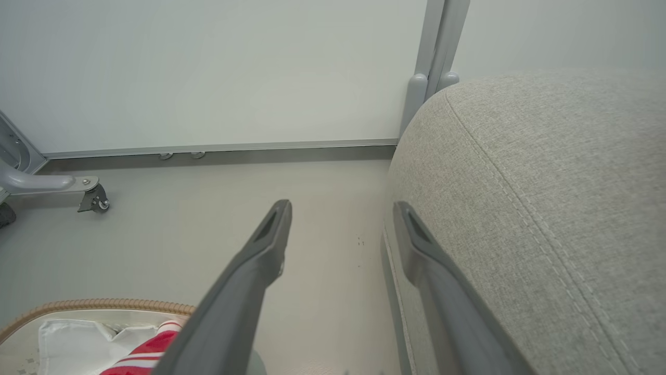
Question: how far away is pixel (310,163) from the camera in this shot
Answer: Roughly 0.693 meters.

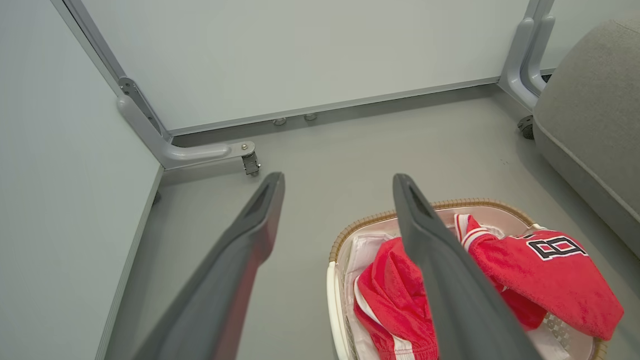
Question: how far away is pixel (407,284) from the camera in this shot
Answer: Roughly 0.326 meters.

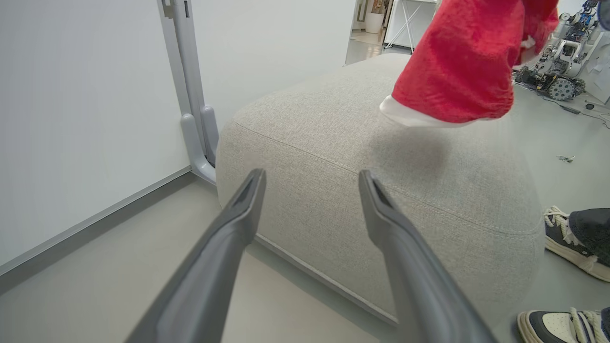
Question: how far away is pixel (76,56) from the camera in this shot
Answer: Roughly 0.393 meters.

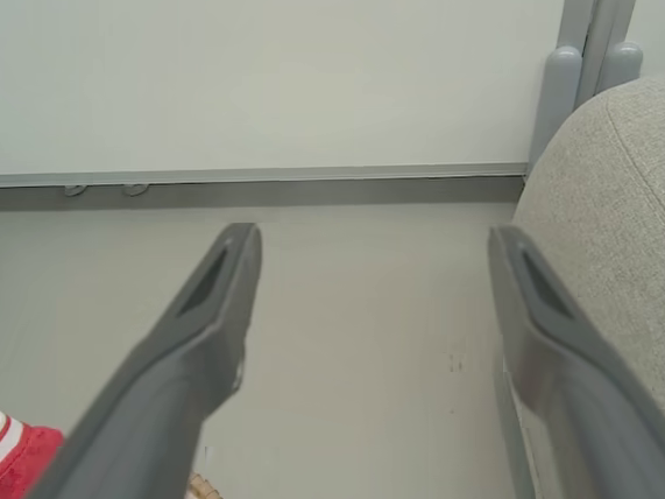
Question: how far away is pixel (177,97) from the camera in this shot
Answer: Roughly 0.672 meters.

